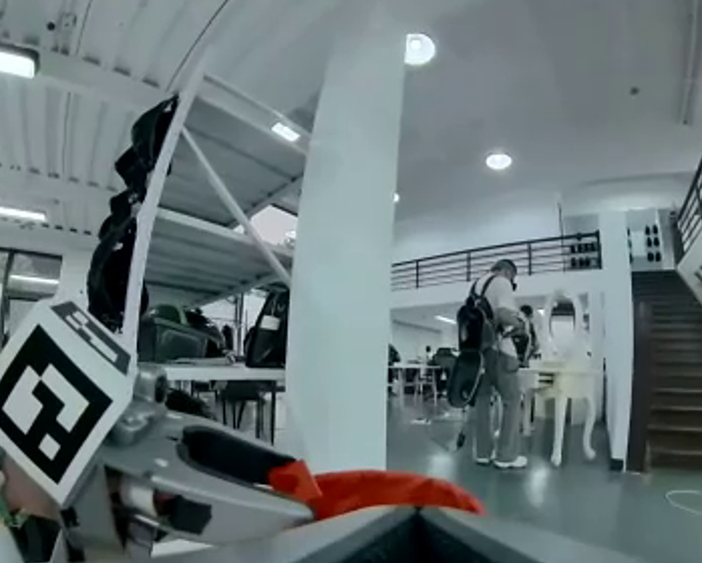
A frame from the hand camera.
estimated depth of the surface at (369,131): 1.08 meters
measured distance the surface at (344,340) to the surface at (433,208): 6.63 meters
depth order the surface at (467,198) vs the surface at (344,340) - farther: The surface at (467,198)
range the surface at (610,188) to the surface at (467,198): 3.15 meters
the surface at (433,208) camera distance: 6.95 meters
